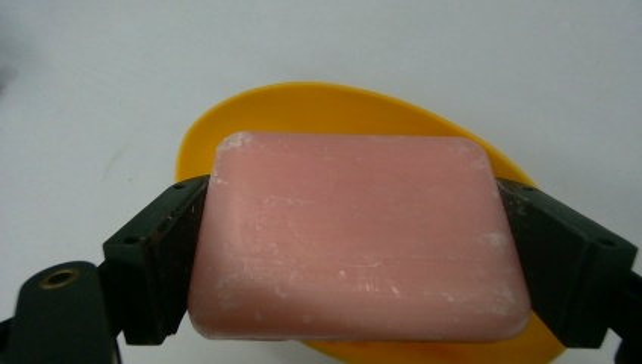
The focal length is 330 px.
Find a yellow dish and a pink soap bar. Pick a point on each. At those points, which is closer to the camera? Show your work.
Yellow dish: at (297, 106), depth ≈ 12.3 cm
Pink soap bar: at (355, 247), depth ≈ 7.3 cm
Compare the depths: 7.3 < 12.3
Closer: pink soap bar
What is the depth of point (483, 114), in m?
0.164
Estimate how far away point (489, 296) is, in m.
0.069
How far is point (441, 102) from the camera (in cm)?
17.0
